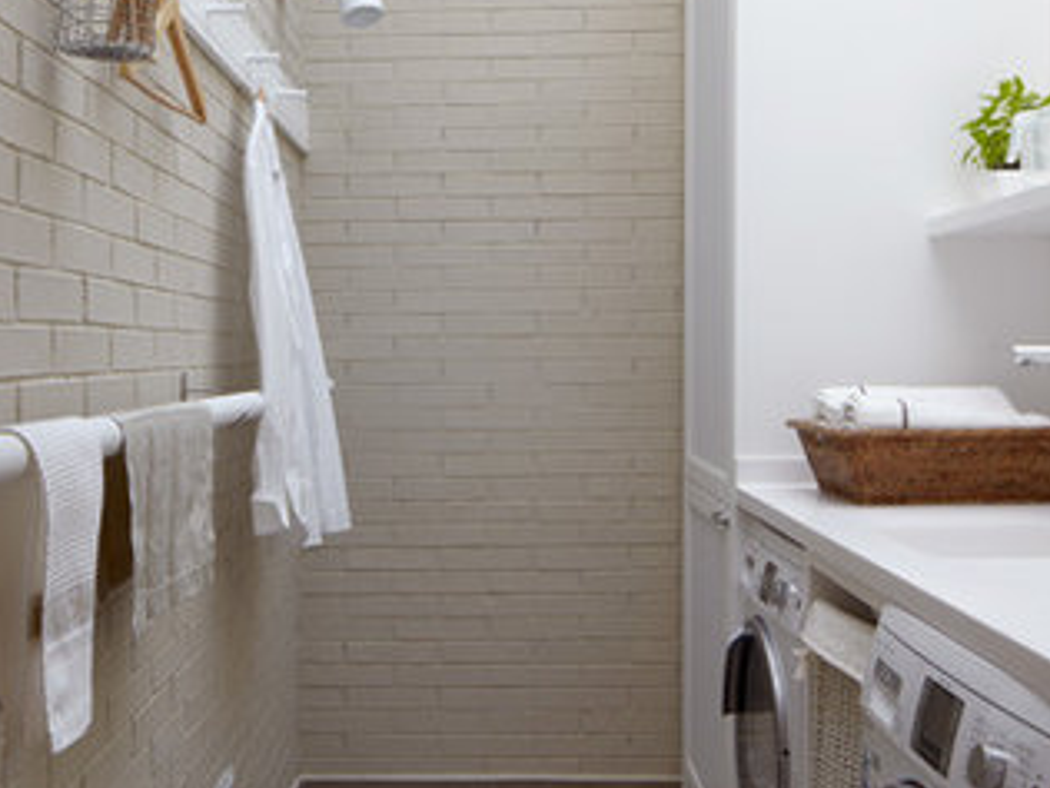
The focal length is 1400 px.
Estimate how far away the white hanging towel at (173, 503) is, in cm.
173.4
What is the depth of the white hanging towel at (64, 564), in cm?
124.5
